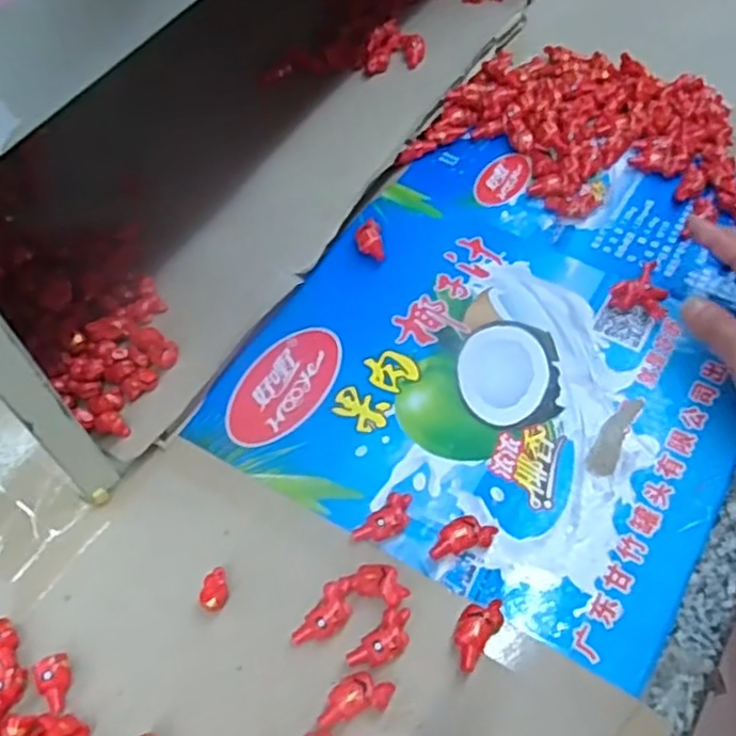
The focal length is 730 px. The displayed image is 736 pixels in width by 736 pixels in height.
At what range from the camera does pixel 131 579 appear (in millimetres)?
398

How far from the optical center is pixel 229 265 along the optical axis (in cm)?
50.1

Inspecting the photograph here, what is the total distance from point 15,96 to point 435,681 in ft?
1.038

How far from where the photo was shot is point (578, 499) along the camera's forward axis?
0.414m

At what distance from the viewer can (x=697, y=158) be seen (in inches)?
21.83

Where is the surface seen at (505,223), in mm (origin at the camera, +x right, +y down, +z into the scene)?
(100, -106, 534)

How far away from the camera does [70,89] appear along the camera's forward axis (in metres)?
0.288

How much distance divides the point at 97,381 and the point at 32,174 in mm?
194

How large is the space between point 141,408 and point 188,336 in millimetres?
57

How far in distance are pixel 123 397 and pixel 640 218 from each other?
0.379m

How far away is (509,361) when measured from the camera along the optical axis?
46.9cm

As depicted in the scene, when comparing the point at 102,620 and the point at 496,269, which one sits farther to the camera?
the point at 496,269

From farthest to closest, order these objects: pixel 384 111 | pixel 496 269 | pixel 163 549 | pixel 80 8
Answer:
pixel 384 111 → pixel 496 269 → pixel 163 549 → pixel 80 8

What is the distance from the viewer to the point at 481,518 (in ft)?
1.344

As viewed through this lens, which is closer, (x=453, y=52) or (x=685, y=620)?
(x=685, y=620)

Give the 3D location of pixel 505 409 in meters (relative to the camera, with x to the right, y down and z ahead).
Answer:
(0.084, 0.025, 0.450)

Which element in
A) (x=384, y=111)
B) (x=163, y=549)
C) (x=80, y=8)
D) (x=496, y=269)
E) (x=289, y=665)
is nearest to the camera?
(x=80, y=8)

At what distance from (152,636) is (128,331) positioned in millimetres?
186

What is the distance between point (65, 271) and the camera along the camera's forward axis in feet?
1.573

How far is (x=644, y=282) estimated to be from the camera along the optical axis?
1.583 feet

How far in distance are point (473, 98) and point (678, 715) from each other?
1.471 ft

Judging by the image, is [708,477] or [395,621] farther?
[708,477]

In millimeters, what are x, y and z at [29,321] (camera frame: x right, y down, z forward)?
(-207, -28, 447)
